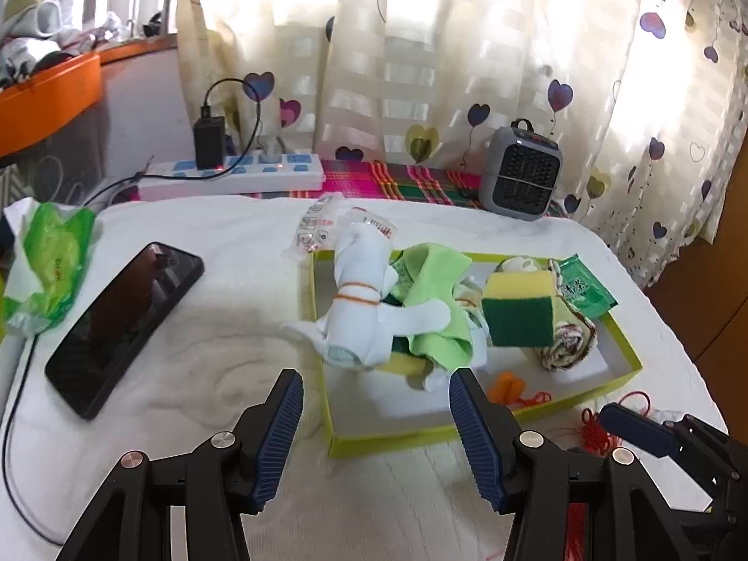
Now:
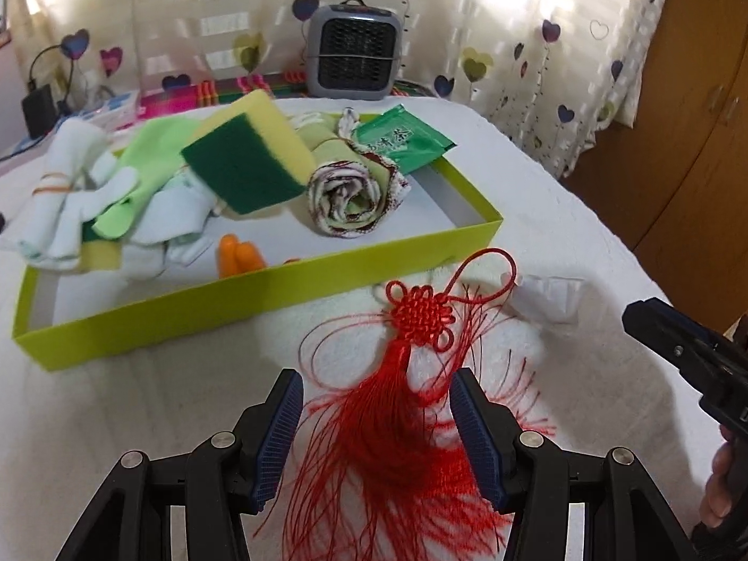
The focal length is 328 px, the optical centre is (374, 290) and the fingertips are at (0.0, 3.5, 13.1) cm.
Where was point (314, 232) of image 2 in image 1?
[537, 366]
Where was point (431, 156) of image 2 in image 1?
[601, 310]
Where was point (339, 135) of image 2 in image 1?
[557, 292]
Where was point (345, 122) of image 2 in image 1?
[555, 277]
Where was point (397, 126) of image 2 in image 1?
[577, 277]
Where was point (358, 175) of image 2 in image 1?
[579, 335]
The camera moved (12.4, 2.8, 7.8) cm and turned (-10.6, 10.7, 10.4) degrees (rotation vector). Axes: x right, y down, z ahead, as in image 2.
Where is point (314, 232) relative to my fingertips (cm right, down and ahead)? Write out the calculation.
Same point in image 1: (537, 366)
Lens distortion: too large to triangulate
Estimated depth ≈ 19.1 cm
Right of the camera = (x - centre x) × depth / focal length = (314 - 374) × 19.1 / 328 = -3.5 cm
Down from the camera = (y - centre y) × depth / focal length = (232 - 290) × 19.1 / 328 = -3.4 cm
From the fingertips = (right, down, depth) - fingertips = (-3.5, -3.4, 19.1) - (0.0, 3.5, 13.1) = (-3.5, -6.9, 6.0) cm
Would the fingertips close on that exact spot? no
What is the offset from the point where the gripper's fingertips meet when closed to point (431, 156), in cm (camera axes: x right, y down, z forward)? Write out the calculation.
Same point in image 1: (601, 310)
Lens distortion: too large to triangulate
Estimated depth ≈ 22.0 cm
Right of the camera ≈ 4.0 cm
Down from the camera ≈ -9.6 cm
From the fingertips = (right, down, depth) - fingertips = (4.0, -9.6, 22.0) - (0.0, 3.5, 13.1) = (4.0, -13.1, 8.9) cm
Would the fingertips close on that exact spot? no
